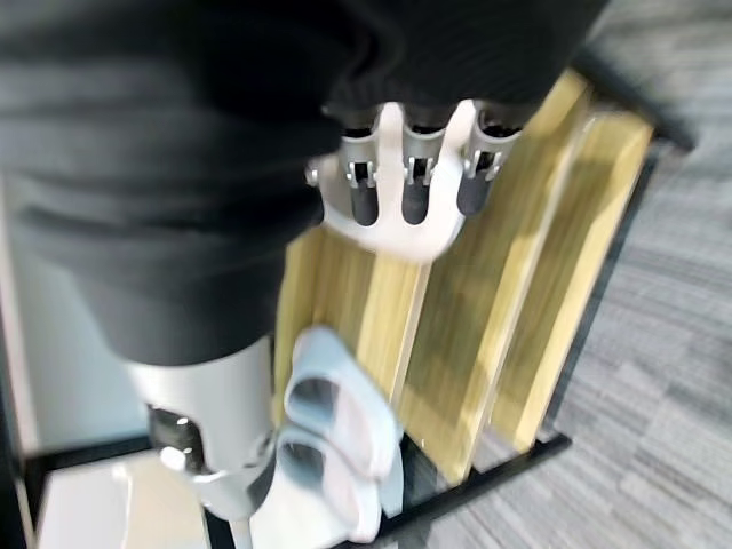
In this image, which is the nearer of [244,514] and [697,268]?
[244,514]

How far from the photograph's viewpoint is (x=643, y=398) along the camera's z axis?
1.895ft

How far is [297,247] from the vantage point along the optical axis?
51.0 cm

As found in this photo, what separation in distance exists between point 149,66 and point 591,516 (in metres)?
0.860

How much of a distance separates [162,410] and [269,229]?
0.036 meters

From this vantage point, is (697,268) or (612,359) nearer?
(697,268)

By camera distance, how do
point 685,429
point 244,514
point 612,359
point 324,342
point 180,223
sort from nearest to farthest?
point 180,223, point 244,514, point 324,342, point 685,429, point 612,359

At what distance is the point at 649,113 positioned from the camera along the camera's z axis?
0.422 metres

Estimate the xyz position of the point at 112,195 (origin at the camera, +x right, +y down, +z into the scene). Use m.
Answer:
(-0.030, -0.012, 0.045)

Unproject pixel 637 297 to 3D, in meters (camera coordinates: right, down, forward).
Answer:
(0.466, 0.006, 0.585)

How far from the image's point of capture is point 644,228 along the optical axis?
577 mm

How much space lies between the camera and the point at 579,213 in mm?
558

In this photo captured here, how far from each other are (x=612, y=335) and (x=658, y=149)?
0.306 m

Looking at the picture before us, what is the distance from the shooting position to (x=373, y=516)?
39.6cm

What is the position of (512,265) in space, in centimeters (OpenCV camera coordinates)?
(20.5, -3.5, 45.4)

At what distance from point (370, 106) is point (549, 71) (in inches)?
1.45

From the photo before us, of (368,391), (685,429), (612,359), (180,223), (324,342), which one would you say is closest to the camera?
(180,223)

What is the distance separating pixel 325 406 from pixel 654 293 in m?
0.543

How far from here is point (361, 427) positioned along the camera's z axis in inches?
15.18

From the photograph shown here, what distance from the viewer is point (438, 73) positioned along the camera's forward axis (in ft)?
0.217

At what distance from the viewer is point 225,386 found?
0.207 feet

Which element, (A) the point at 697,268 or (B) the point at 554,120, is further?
(A) the point at 697,268

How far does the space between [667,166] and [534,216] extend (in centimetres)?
31.1
